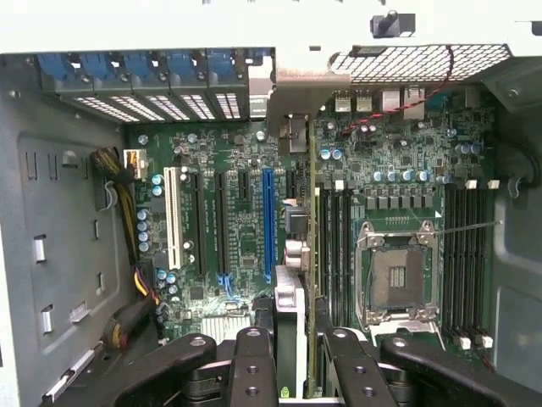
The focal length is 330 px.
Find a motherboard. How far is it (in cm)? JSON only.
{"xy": [405, 184], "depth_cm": 29.8}
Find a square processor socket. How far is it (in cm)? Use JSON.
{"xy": [398, 288], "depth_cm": 30.4}
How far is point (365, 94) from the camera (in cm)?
27.3
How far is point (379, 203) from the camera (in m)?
0.293
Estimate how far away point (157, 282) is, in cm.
29.1
